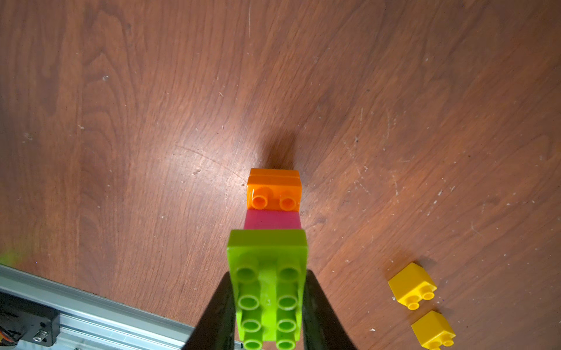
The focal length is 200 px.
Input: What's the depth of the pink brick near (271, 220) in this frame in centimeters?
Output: 10.9 cm.
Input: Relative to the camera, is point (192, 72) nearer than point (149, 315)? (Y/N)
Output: Y.
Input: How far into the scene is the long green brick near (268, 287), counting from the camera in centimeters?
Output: 8.1 cm.
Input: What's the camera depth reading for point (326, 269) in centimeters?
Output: 19.3 cm.
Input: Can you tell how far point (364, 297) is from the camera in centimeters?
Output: 20.8 cm.
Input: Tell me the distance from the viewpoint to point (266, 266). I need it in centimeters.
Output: 7.7 cm.
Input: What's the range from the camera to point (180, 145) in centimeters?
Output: 14.8 cm.
